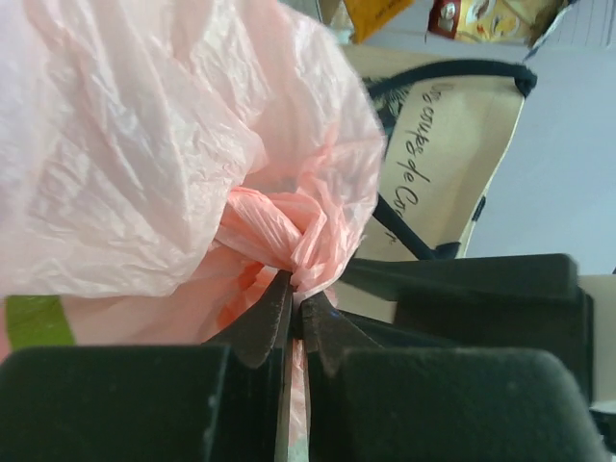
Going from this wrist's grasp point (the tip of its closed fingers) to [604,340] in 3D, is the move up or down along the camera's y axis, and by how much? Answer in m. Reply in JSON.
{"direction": "down", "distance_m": 0.027}

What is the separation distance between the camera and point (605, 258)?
609 millimetres

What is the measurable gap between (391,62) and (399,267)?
31.9cm

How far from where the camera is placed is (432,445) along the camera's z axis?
0.03 m

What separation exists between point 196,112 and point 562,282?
0.558 ft

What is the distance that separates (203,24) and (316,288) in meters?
0.11

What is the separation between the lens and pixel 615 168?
57.8 cm

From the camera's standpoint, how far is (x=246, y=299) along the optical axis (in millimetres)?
146

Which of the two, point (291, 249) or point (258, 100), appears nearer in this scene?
point (291, 249)

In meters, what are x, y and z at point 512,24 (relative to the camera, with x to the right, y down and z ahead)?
(0.211, -0.209, 0.372)

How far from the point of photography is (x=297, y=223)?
0.456 feet

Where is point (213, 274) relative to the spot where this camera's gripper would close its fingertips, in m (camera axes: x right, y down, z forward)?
(-0.033, -0.002, -0.002)

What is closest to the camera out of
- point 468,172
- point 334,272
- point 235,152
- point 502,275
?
point 334,272

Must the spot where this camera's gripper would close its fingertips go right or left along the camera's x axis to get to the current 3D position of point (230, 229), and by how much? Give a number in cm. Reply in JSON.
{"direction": "left", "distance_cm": 2.5}

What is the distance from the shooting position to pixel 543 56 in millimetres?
584

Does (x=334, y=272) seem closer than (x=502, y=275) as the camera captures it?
Yes

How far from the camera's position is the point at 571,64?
1.881ft

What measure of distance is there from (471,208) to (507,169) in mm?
396

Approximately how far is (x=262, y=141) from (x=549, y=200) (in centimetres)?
63.1

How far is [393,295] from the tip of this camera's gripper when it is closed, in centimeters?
7.7

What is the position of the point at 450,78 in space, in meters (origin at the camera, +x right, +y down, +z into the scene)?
(0.146, -0.151, 0.363)

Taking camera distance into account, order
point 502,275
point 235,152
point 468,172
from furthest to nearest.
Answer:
point 468,172 > point 502,275 > point 235,152

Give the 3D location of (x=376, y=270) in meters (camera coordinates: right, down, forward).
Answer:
(0.037, 0.018, 0.183)

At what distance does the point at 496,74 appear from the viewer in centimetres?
34.0

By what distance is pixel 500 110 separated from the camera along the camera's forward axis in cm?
33.7

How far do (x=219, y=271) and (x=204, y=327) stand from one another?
22 millimetres

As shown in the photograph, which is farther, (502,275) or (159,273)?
(502,275)
